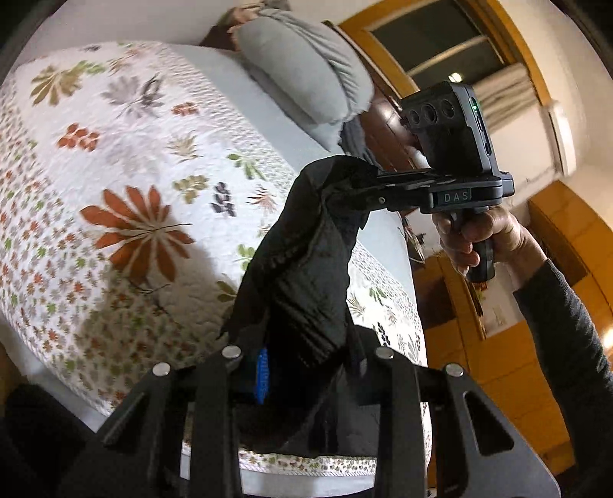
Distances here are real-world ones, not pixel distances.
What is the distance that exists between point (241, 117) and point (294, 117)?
0.411 metres

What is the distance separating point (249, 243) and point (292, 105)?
0.821m

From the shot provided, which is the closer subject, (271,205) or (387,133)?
(271,205)

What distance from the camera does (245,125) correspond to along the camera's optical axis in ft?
2.166

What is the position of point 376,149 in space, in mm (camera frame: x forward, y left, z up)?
(1705, -549, 828)

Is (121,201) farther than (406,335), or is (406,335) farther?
(406,335)

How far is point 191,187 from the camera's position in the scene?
400 mm

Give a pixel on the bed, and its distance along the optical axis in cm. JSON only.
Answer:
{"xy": [127, 126], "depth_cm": 30.0}

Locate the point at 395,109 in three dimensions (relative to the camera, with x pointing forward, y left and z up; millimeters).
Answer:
(1514, -692, 1133)

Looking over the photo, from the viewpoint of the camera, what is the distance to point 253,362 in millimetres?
74

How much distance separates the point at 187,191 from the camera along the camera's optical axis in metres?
0.389

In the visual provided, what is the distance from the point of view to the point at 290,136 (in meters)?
0.890

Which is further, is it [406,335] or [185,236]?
[406,335]

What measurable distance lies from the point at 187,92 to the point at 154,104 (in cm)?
15.1

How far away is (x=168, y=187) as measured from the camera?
351mm

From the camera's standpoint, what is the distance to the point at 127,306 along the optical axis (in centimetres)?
21.8

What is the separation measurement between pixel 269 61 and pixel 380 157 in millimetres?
1235

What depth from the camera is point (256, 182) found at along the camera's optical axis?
58.8cm
